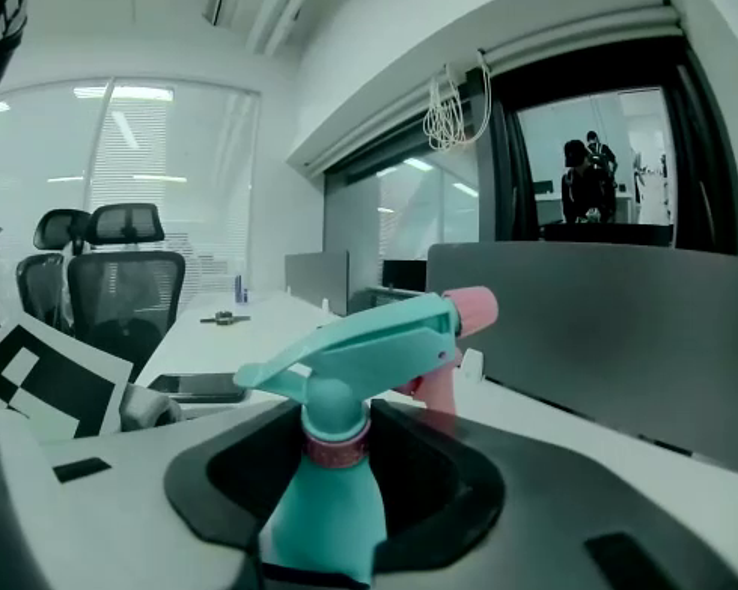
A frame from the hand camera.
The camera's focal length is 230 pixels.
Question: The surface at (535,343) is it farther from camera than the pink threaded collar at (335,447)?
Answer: Yes.

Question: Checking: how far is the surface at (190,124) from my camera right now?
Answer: Approx. 1.07 m.

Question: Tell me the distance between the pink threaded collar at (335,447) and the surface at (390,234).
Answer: Approx. 1.49 m.

